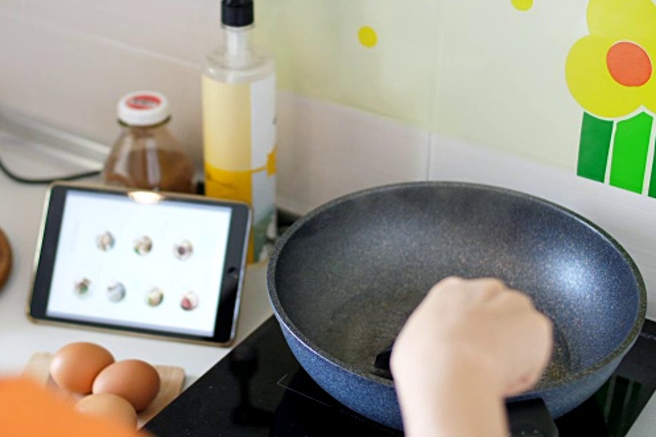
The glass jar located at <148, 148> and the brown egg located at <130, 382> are 0.28 metres apart.
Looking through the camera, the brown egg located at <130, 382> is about 1.37 metres away.
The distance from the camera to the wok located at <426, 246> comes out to 1.47 metres.
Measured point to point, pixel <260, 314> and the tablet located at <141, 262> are 0.12 metres apart.
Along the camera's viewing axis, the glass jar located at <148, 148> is 1.57 metres out.
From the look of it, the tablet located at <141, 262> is 1.49 metres from the camera.
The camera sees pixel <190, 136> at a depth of 1.67 metres.
